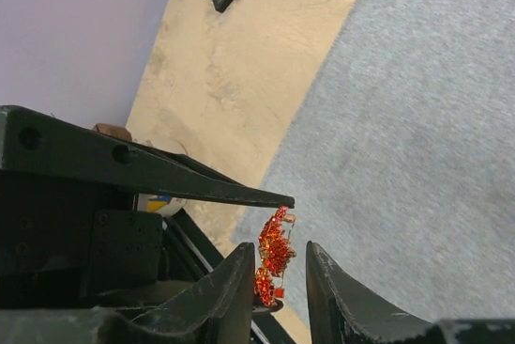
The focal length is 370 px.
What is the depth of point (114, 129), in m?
0.480
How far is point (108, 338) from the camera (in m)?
0.033
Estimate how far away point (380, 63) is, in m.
0.337
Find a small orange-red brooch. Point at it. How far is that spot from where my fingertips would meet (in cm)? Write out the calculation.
Where the fingertips would meet: at (278, 248), depth ≈ 14.9 cm
Small orange-red brooch: at (276, 250), depth ≈ 16.1 cm
Forward = object depth − fingertip depth = 16.1 − 14.9 = 1.2 cm
Right of the fingertips ≈ -0.1 cm
Down from the fingertips ≈ 0.2 cm
Straight-line distance = √(forward² + right² + down²) = √(1.2² + (-0.1)² + 0.2²) = 1.2 cm
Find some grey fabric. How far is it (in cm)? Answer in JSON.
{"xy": [426, 156], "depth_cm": 30.6}
